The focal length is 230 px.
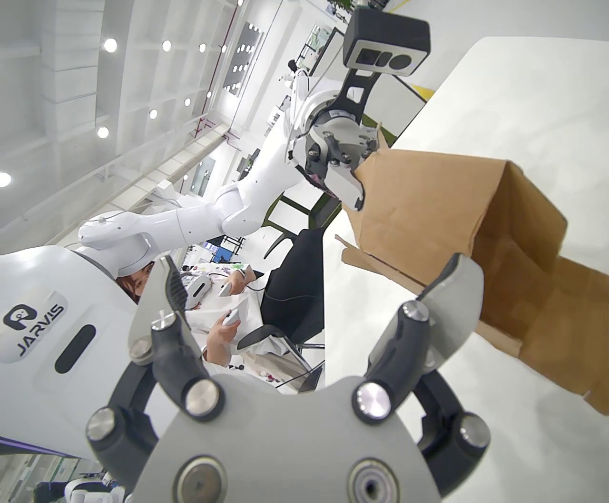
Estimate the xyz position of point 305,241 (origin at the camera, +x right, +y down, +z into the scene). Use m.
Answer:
(0.011, 0.013, 0.790)

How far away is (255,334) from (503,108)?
0.868 m

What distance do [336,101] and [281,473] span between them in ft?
1.011

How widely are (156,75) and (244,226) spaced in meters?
5.705

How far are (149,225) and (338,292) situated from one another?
1.480 ft

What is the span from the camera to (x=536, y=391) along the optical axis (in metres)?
0.166

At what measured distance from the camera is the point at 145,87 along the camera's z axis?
168.80 inches

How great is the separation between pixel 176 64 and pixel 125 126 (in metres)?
1.709

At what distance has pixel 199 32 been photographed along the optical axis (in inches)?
180.53

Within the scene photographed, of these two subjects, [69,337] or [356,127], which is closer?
[356,127]

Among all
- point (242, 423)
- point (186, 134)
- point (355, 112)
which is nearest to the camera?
point (242, 423)

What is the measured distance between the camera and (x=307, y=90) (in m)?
0.308

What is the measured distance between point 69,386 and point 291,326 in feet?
2.162

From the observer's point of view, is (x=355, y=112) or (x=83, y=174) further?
(x=83, y=174)

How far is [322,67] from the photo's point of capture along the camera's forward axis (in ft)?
4.291

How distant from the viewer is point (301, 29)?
4348mm

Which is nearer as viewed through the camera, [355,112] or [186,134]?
[355,112]

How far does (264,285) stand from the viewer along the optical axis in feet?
3.160

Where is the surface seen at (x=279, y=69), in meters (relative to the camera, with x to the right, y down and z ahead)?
(-0.498, -3.675, 4.889)

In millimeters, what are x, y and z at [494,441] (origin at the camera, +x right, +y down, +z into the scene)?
(168, 180, 175)

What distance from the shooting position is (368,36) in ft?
0.555

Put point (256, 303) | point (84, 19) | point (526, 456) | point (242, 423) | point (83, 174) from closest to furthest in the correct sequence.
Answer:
point (242, 423)
point (526, 456)
point (256, 303)
point (84, 19)
point (83, 174)

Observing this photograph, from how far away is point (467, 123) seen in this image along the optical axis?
36.5 cm
